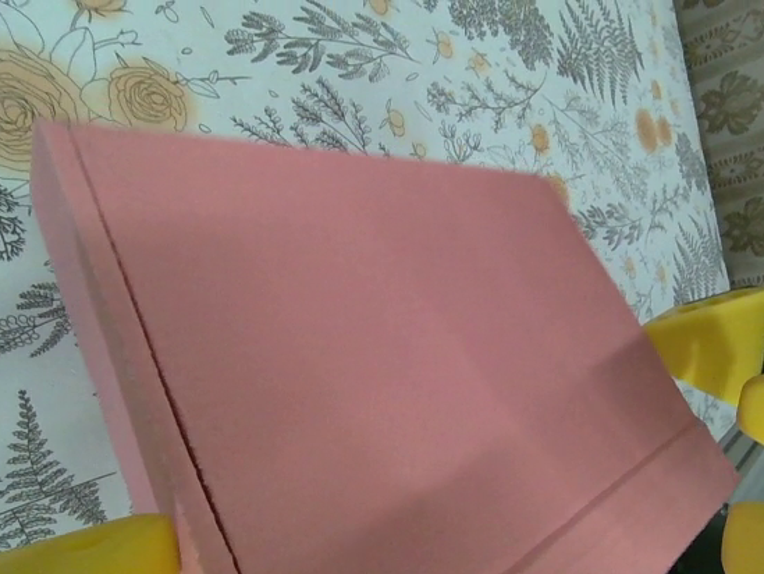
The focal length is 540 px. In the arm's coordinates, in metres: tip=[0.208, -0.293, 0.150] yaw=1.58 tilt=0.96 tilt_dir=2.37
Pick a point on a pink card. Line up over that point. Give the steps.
Pink card: at (422, 449)
Where the gripper would land: (384, 522)
Error right in the image ≈ 0.013 m
Error up in the image ≈ 0.013 m
Image right, in the arm's axes = (cos(yaw), sin(yaw)) = (cos(1.58), sin(1.58)) = (-0.009, 1.000)
Image up, in the arm's axes = (-sin(yaw), cos(yaw)) = (-1.000, -0.009)
Move = error right * image right + error up * image up = 0.013 * (-0.009, 1.000) + 0.013 * (-1.000, -0.009) = (-0.013, 0.013) m
Target = tip + move = (0.208, -0.293) + (-0.013, 0.013) = (0.195, -0.280) m
Distance to move = sqrt((-0.013)^2 + 0.013^2) = 0.018 m
Lined up to begin with (within 0.02 m)? 0.018 < 0.02, so yes
